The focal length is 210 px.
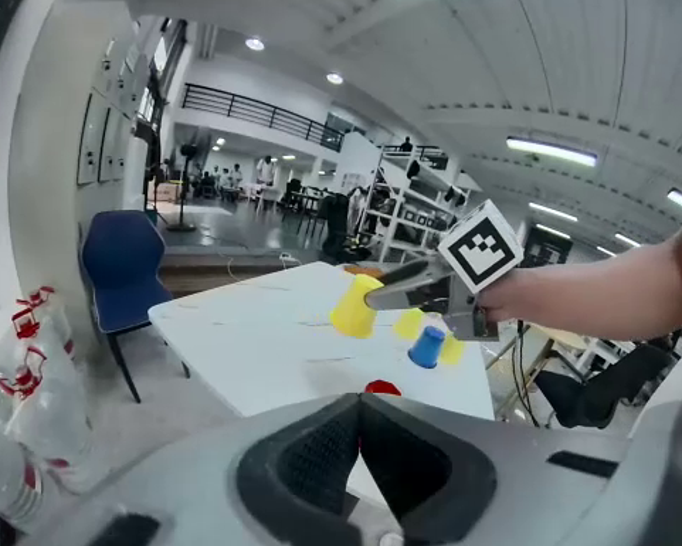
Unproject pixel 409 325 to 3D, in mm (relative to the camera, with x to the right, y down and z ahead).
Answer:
(175, 135, 522)

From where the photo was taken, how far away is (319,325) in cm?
49.3

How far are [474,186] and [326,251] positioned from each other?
4.156 metres

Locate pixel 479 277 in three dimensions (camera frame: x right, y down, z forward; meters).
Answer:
(0.141, 0.003, 0.193)

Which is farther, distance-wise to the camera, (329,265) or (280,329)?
(329,265)

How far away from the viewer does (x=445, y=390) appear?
1.177 ft

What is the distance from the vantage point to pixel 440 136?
11.072 feet

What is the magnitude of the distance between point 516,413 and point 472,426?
6.574 ft

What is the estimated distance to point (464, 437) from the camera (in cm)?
5.3

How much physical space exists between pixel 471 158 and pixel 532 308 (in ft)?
17.278

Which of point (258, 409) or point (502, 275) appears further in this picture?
point (258, 409)

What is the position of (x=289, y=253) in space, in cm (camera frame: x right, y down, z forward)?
(-68.2, -26.9, 284.1)

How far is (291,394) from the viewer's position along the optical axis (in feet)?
0.961

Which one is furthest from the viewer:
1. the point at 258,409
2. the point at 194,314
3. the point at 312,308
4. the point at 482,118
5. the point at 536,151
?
the point at 482,118

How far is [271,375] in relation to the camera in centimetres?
32.0

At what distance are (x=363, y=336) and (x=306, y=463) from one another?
0.255 m

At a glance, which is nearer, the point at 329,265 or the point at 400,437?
the point at 400,437

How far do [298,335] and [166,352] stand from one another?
1.238 m

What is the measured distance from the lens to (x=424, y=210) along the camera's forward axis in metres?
3.465

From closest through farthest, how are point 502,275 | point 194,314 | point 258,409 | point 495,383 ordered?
point 502,275 < point 258,409 < point 194,314 < point 495,383

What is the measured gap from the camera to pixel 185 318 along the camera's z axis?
38.5cm

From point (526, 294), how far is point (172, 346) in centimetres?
53.1

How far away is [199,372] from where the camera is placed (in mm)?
282
